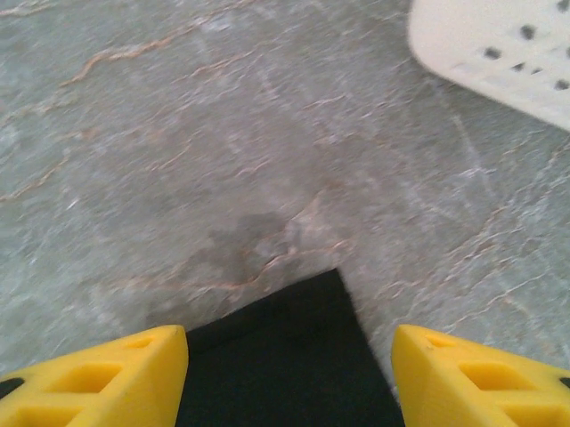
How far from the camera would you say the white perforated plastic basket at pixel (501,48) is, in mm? 103 millimetres.
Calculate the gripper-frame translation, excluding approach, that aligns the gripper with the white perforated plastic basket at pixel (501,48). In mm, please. Right 63 millimetres / up 71 millimetres.
